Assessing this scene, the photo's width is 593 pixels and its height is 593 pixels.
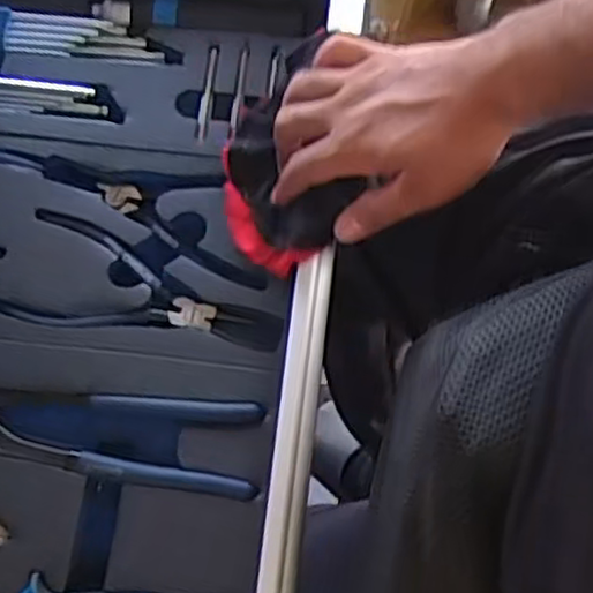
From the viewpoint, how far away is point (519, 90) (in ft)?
1.390

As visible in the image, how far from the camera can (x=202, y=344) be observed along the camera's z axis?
0.528 metres

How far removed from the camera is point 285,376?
0.507 meters

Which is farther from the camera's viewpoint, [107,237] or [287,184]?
[107,237]

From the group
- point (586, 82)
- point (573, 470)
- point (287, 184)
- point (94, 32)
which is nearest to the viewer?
point (573, 470)

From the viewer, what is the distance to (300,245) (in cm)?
50.0

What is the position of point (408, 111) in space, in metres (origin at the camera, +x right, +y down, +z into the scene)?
(0.061, -0.101, 0.446)

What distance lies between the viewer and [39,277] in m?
0.547

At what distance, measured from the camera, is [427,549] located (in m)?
0.346

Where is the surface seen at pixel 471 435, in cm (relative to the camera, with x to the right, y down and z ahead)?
(7.4, 5.9, 34.5)

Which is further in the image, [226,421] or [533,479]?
[226,421]

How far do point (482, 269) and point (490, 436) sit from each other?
6.25 inches

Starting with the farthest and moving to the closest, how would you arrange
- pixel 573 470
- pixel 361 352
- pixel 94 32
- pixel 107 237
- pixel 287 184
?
pixel 361 352 > pixel 94 32 > pixel 107 237 > pixel 287 184 > pixel 573 470

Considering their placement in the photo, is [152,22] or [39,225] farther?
[152,22]

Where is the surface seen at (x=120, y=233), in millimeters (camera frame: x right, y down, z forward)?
(-119, -43, 556)

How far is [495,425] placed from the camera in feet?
1.132

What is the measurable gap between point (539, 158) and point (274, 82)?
20.6 centimetres

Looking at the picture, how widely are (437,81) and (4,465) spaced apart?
34.7 cm

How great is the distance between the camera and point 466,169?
0.446 meters

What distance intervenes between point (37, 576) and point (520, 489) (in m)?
0.305

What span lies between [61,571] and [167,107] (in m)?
0.320

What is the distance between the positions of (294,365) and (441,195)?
139 millimetres

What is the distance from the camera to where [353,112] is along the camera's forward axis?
468 mm
